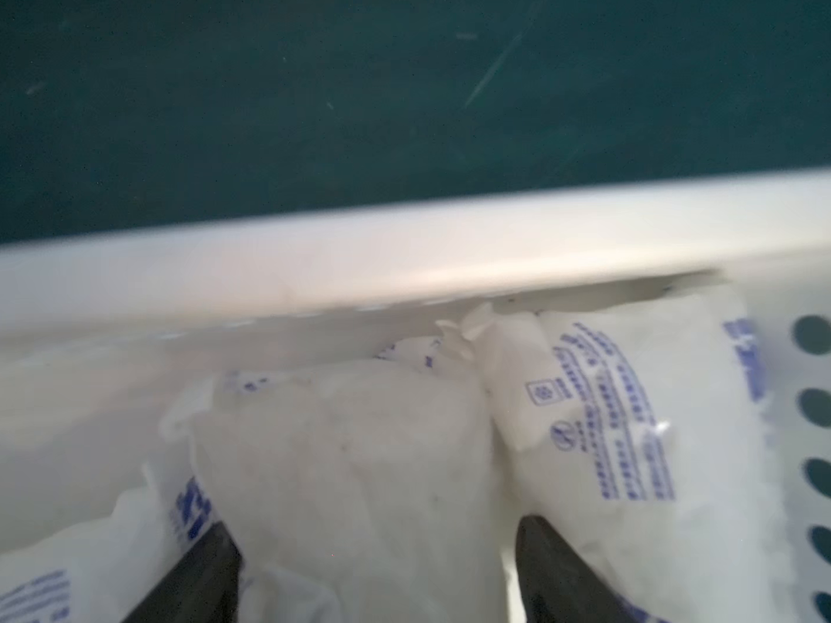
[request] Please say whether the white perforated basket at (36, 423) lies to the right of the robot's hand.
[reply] Nope.
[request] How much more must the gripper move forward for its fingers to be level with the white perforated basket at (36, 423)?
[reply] 0.5 inches along the approach axis.
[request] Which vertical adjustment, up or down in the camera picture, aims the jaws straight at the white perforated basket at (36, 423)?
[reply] Up, in its own frame.
